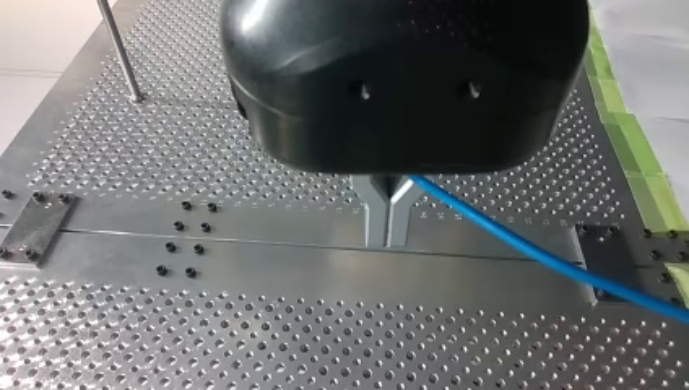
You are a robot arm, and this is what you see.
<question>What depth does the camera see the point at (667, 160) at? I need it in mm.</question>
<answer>Maybe 642 mm.</answer>
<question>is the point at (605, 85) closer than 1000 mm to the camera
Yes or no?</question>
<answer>Yes</answer>
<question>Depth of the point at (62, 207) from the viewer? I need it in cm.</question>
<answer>Estimated at 56.6 cm.</answer>
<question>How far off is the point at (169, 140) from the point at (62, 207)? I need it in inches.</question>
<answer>Around 6.0 in.</answer>
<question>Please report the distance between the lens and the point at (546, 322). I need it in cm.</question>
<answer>I'd say 48.9 cm.</answer>
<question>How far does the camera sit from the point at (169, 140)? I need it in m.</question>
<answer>The depth is 0.649 m.</answer>
